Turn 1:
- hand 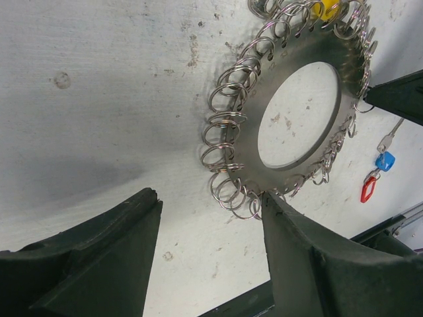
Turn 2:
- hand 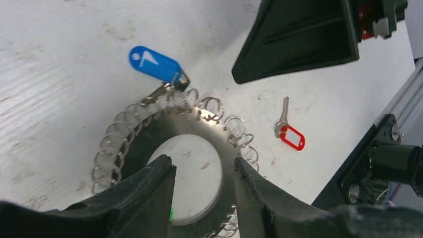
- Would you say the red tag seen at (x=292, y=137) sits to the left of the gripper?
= No.
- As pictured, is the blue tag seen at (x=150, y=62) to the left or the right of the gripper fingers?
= left
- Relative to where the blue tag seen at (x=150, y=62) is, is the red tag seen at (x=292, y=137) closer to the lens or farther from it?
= farther
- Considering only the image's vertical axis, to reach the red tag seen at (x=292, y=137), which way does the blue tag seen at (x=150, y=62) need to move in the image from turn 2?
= down
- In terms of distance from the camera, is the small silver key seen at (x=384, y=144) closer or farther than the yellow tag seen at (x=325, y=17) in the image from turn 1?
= farther
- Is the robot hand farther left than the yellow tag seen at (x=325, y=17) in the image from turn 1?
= Yes.
